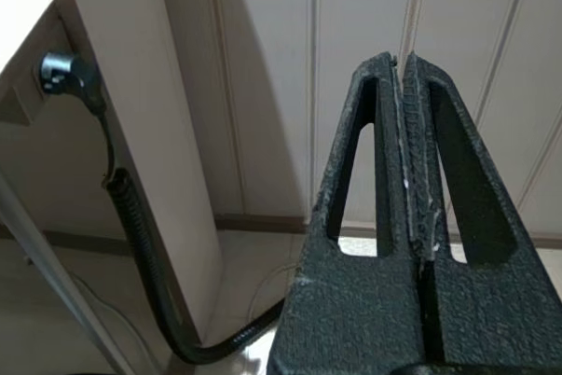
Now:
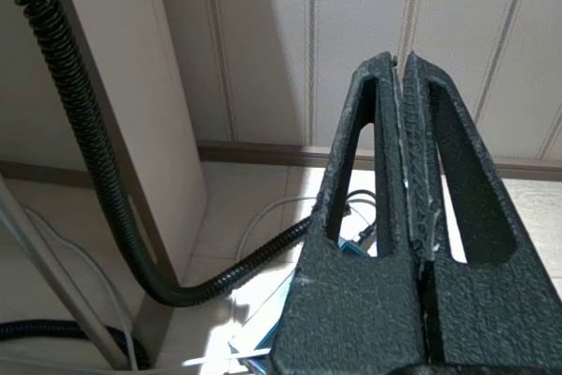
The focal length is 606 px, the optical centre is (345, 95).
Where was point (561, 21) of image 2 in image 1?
[514, 143]
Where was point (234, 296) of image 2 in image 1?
[247, 351]
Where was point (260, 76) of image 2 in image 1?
[269, 171]
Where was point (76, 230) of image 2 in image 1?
[112, 292]
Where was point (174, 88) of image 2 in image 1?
[200, 190]
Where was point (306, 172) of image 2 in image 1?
hidden
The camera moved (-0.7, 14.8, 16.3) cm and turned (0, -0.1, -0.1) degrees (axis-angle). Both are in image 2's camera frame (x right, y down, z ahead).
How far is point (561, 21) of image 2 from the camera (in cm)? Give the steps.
Same point in image 1: (514, 143)
Lens distortion: small
Corrected for the turn = (514, 143) rotated by (0, 0.1, 0.1) degrees = (515, 143)
Disparity in y = 143 - 21 = 122 px
Pixels from centre = 143 - 95 = 48 px
Depth = (focal length * move down - pixels from centre * move ahead) / disparity = (606 * 14.8 - 48 * 16.3) / 122 = (8968.8 - 782.4) / 122 = 8186.4 / 122 = 67.1 cm
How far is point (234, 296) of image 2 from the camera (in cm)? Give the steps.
Same point in image 1: (247, 351)
Lens distortion: small
Corrected for the turn = (247, 351) rotated by (0, 0.1, 0.1) degrees = (248, 351)
Disparity in y = 351 - 296 = 55 px
Pixels from centre = 351 - 95 = 256 px
Depth = (focal length * move down - pixels from centre * move ahead) / disparity = (606 * 14.8 - 256 * 16.3) / 55 = (8968.8 - 4172.8) / 55 = 4796 / 55 = 87.2 cm
